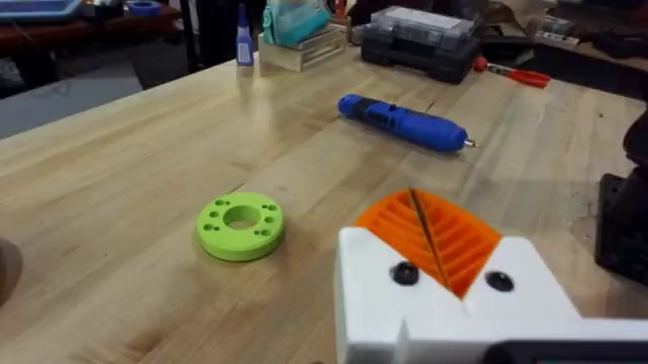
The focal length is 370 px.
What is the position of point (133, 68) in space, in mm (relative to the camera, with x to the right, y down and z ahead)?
(-794, -497, 1557)

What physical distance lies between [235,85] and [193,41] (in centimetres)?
198.1

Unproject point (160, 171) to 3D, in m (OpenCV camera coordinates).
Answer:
(-0.205, -0.018, 0.471)

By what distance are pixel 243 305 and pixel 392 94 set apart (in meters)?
0.52

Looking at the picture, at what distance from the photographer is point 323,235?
401 millimetres

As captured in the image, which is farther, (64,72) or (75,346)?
(64,72)

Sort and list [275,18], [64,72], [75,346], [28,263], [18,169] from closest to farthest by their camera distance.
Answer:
[75,346] → [28,263] → [18,169] → [275,18] → [64,72]

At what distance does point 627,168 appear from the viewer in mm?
555

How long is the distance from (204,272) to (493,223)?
0.33 m

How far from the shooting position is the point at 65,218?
0.39 metres

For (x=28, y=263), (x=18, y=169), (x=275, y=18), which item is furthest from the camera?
(x=275, y=18)

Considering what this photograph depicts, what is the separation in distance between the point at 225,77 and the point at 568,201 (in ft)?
2.01

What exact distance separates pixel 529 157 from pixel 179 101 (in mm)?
571

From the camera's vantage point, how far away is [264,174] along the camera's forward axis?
480 mm

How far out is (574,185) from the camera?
512 mm

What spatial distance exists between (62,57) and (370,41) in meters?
1.28

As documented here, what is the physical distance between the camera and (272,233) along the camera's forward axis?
369 mm

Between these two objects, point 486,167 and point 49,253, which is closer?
point 49,253

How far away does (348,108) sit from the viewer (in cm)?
59.7

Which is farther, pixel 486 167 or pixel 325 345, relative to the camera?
pixel 486 167

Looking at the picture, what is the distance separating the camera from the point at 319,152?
53.1 cm

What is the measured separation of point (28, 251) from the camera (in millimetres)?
357

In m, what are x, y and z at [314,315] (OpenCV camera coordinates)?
(-0.006, 0.114, 0.323)
